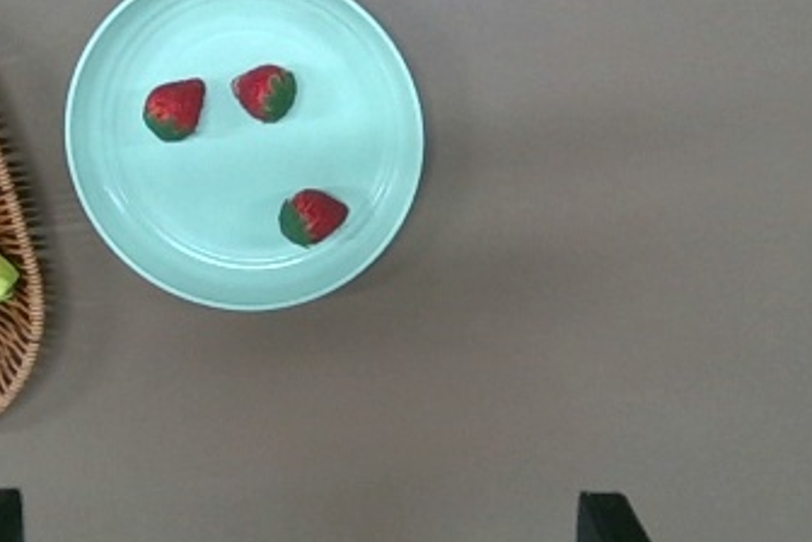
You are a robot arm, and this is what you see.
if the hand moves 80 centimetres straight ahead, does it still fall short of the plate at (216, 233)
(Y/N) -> N
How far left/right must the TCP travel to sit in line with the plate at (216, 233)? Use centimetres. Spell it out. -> left eight centimetres
